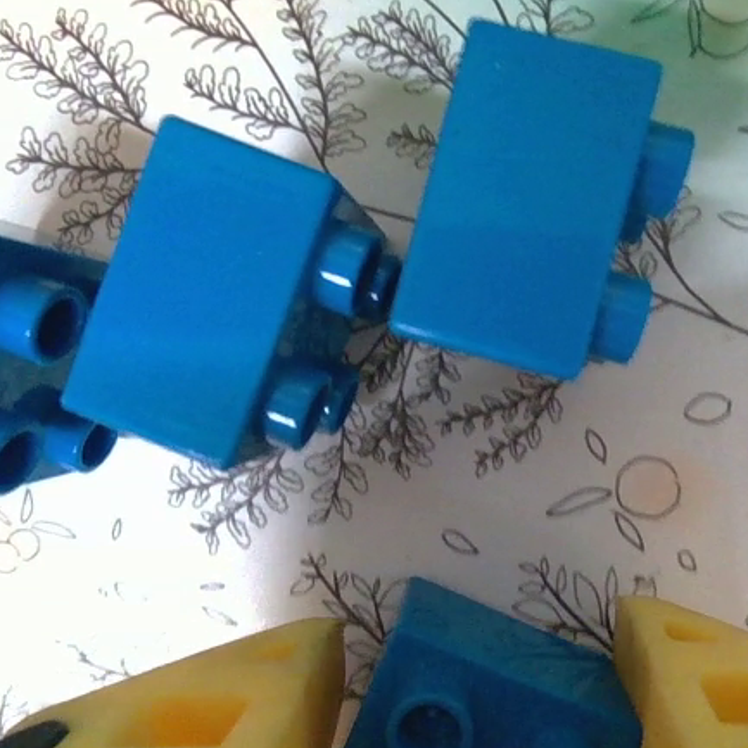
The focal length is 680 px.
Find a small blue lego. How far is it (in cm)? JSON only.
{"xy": [553, 166], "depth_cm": 6.4}
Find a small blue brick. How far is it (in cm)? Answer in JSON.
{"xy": [488, 707], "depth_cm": 7.6}
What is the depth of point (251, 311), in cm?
6.6
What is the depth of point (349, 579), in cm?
9.8
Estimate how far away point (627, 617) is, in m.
0.085
